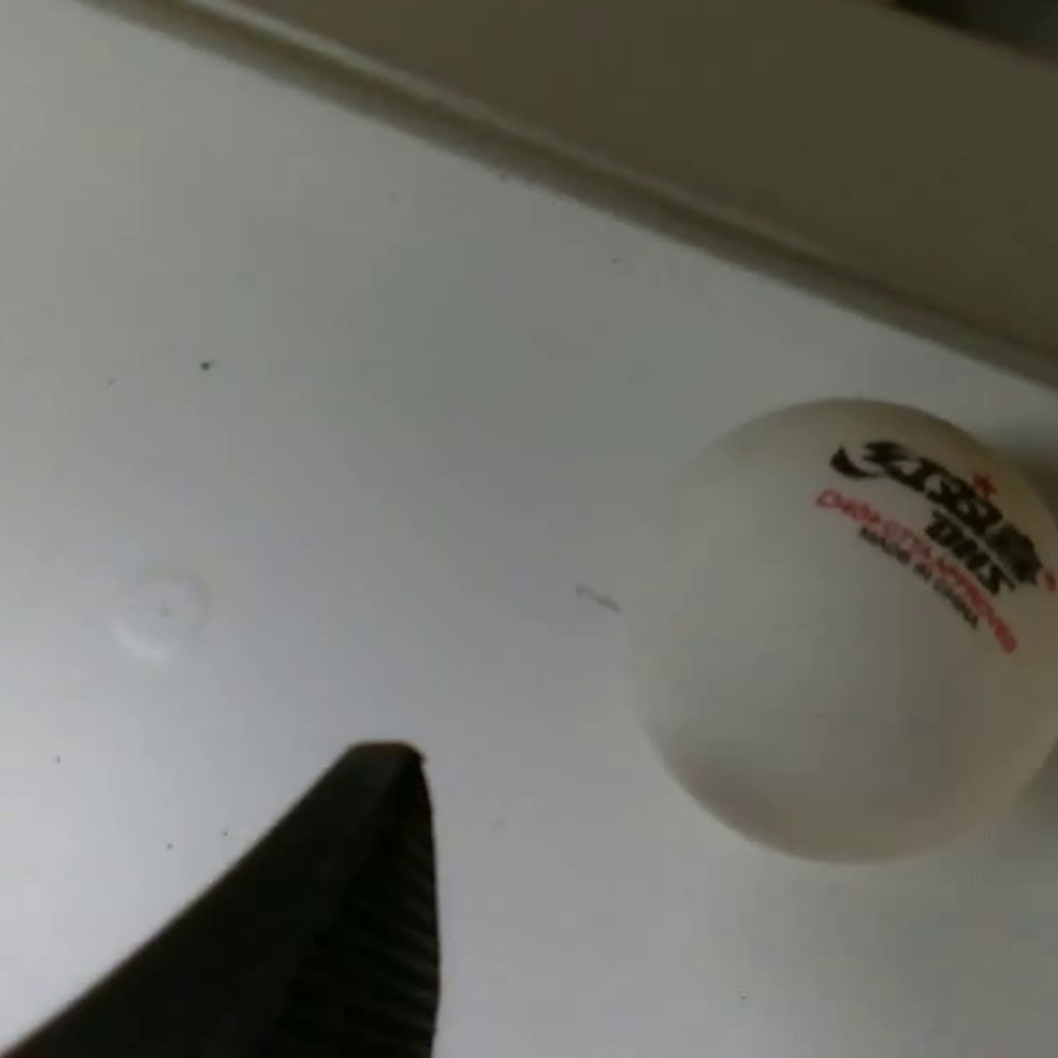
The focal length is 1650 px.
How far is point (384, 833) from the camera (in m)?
0.10
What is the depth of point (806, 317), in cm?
17.5
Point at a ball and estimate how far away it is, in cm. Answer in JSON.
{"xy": [853, 615], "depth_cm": 12.6}
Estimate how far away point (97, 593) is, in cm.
17.6
